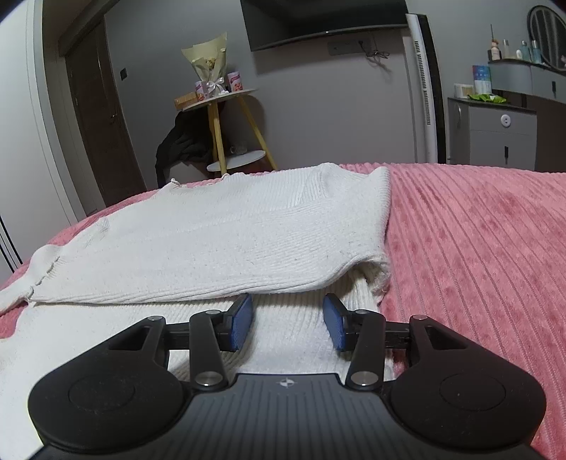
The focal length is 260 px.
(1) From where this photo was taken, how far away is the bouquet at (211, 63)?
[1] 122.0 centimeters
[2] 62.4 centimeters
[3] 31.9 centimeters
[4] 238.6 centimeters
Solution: 1
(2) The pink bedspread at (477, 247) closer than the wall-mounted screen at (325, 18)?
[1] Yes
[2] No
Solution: 1
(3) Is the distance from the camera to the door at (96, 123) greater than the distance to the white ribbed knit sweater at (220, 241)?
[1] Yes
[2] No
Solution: 1
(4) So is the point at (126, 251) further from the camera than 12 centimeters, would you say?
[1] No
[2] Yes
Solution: 2
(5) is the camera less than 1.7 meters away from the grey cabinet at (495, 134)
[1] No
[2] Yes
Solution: 2
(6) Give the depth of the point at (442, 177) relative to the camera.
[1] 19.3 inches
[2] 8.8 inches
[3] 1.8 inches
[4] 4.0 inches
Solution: 2
